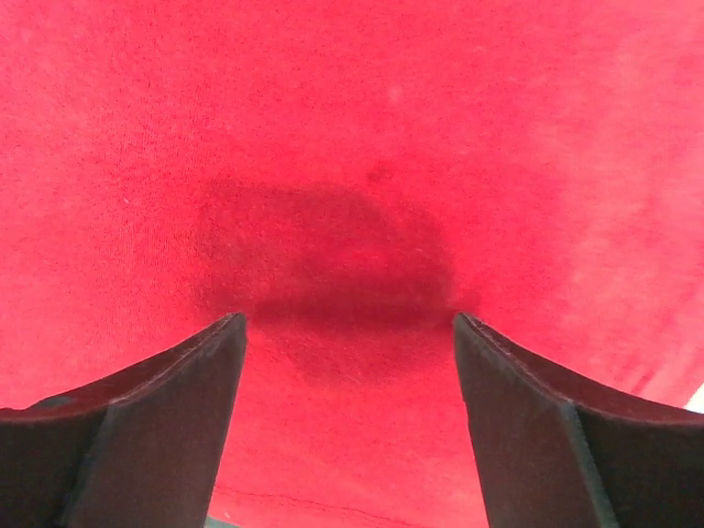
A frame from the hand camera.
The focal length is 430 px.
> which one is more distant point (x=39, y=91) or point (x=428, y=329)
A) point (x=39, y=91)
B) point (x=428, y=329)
B
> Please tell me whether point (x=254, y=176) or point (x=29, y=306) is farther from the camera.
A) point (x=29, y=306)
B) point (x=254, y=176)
A
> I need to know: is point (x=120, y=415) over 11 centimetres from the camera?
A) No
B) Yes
A
